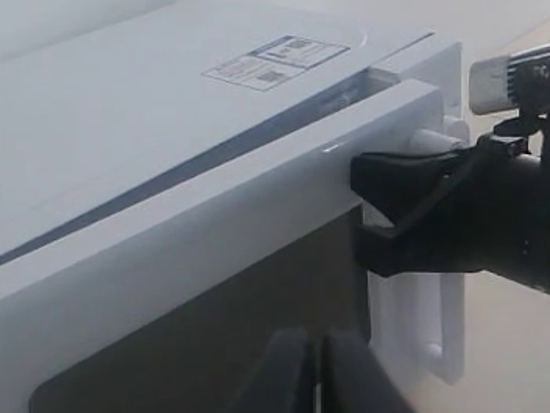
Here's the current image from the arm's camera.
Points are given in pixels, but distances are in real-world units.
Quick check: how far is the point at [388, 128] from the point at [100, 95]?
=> I'd say 20.5 cm.
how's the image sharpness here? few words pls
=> Soft and slightly blurry
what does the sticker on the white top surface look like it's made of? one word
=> Paper
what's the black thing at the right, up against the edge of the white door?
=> It looks like a black robot gripper.
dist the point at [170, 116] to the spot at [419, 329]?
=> 24.4 cm
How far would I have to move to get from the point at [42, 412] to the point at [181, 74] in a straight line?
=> It comes to 27.8 cm.
